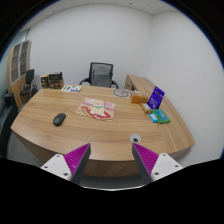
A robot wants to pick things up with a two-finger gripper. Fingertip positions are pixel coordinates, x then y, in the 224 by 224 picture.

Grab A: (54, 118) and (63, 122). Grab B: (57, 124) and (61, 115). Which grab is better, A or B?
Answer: A

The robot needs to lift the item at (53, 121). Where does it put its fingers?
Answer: [[52, 122], [61, 125]]

